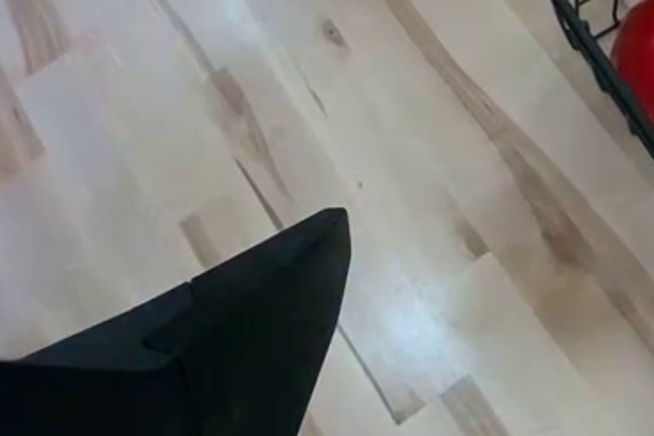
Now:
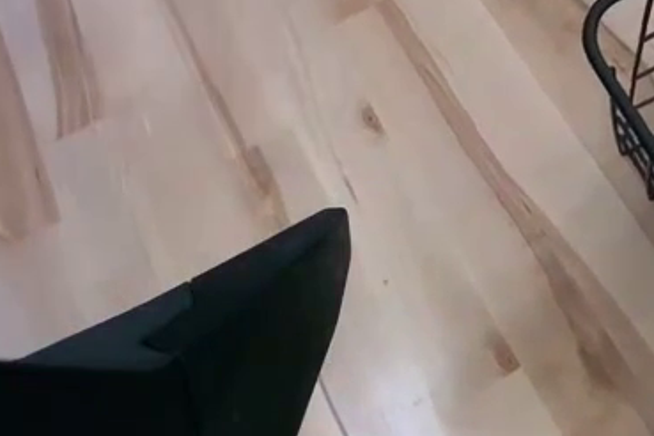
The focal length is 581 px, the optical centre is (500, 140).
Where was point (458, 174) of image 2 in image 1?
[420, 80]
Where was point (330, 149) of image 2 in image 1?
[296, 66]
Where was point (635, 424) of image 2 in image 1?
[596, 292]
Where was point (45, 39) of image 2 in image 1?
out of view
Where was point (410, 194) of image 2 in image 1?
[376, 102]
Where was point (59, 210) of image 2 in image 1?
[42, 143]
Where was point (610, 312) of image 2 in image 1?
[570, 197]
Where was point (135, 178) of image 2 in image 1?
[111, 107]
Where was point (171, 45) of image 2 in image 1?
out of view
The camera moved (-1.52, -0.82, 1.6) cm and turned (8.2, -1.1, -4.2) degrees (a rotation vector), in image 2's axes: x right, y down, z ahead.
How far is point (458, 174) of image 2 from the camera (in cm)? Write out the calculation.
Same point in image 1: (420, 80)
Lens distortion: small
With the camera's turn undone = (420, 80) rotated by (-8.2, 1.1, 4.2) degrees = (433, 158)
Parallax in x = 433 − 458 = -25 px
Pixels from centre = 433 − 500 = -67 px
Depth = (focal length × move right − pixels from centre × move ahead) / parallax = (581 × (-1.52) − (-67) × 1.6) / (-25) = (-883.12 − (-107.2)) / (-25) = -775.92 / (-25) = 31.0 cm
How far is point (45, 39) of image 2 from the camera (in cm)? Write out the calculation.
Same point in image 1: out of view, so can't triangulate
Depth ≈ 35.2 cm
